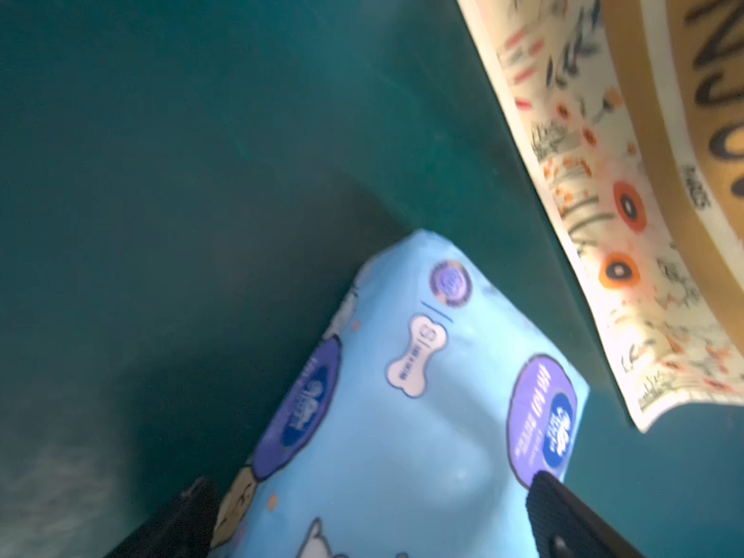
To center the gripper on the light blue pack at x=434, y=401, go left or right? Right.
